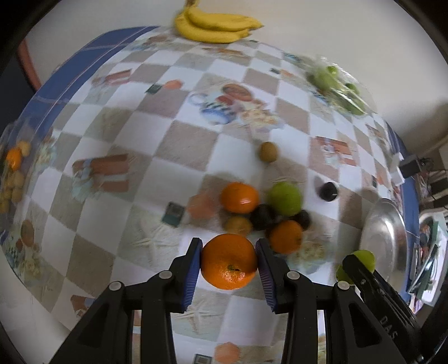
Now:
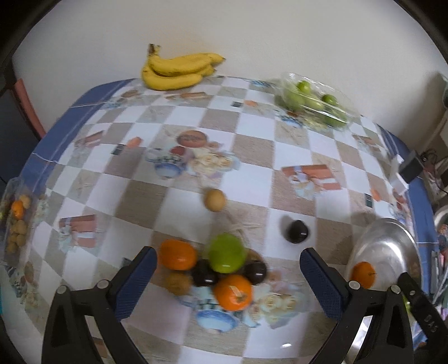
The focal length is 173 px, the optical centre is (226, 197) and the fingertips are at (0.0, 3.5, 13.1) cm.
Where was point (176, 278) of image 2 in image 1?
[240, 221]
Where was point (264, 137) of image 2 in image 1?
[301, 106]
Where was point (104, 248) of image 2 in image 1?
[141, 192]
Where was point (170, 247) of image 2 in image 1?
[238, 189]
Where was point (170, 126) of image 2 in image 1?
[213, 76]
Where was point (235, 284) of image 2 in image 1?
[296, 227]
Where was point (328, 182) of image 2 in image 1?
[347, 158]
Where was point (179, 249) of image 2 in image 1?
[246, 192]
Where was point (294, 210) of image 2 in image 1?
[325, 174]
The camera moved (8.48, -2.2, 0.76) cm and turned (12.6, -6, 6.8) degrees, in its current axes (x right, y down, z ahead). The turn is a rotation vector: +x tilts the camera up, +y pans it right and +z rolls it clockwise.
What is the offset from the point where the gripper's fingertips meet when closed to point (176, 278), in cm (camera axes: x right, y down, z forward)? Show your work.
Same point in image 1: (240, 221)
Lens distortion: too large to triangulate
Estimated depth ≈ 15.0 cm
Right of the camera ≈ -5.0 cm
Down from the camera ≈ 7.9 cm
Offset = (right, down, depth) − fingertips = (-5.0, 7.9, 15.0) − (0.0, 3.5, 13.1) = (-5.0, 4.4, 1.9) cm
Between the fingers? no
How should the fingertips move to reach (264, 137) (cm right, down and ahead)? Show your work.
Same point in image 1: (301, 106)
Lens distortion: too large to triangulate
Estimated depth ≈ 27.5 cm
Right of the camera ≈ 6.3 cm
Down from the camera ≈ -10.2 cm
Offset = (right, down, depth) − fingertips = (6.3, -10.2, 27.5) − (0.0, 3.5, 13.1) = (6.3, -13.7, 14.4) cm
Between the fingers? no
